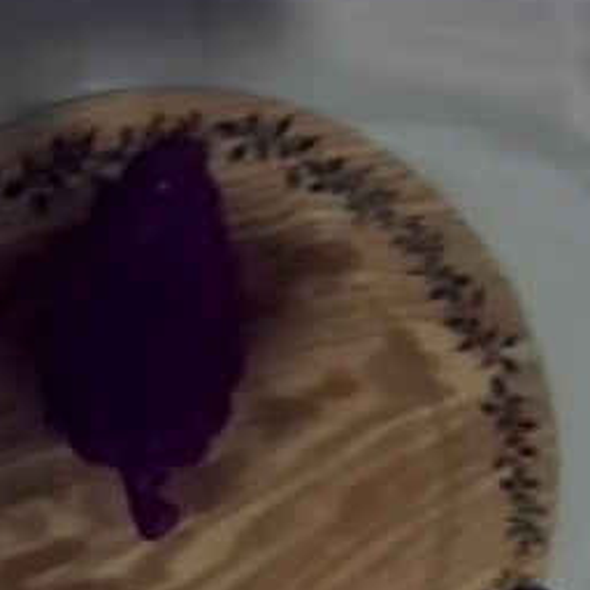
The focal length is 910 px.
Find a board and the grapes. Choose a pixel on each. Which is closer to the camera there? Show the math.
Board: pixel (370, 565), depth ≈ 35.1 cm
Grapes: pixel (152, 321), depth ≈ 27.3 cm
Comparison: 27.3 < 35.1
Closer: grapes
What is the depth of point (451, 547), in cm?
35.7
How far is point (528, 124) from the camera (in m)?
0.35
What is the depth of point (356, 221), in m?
0.33
